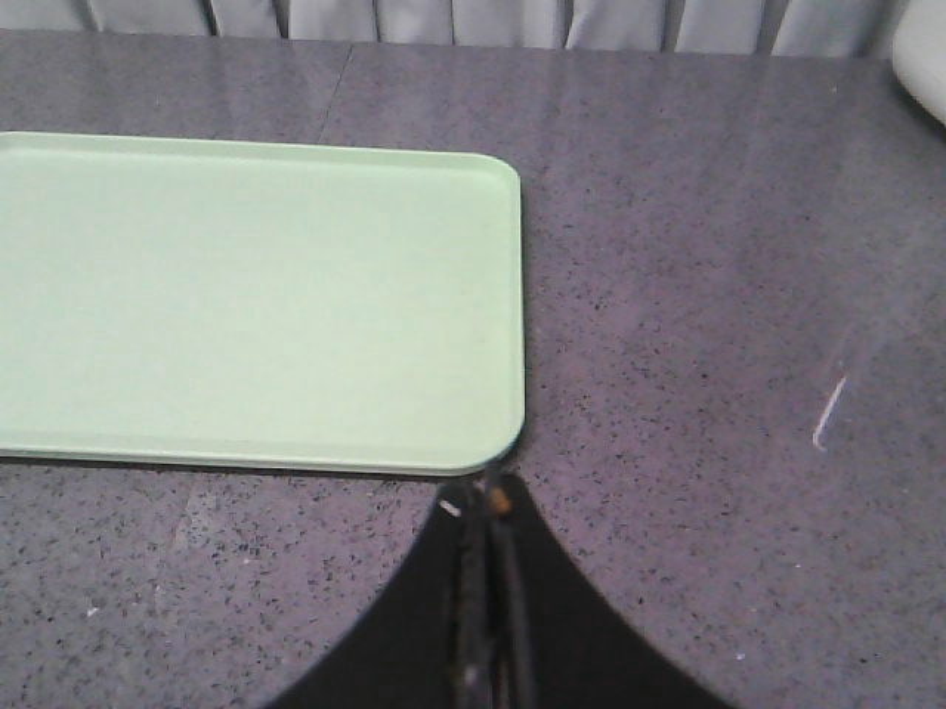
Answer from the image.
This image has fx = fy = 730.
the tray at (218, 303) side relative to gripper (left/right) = Left.
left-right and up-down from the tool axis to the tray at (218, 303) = Left by 0.140 m, down by 0.050 m.
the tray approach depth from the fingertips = 0.275 m.
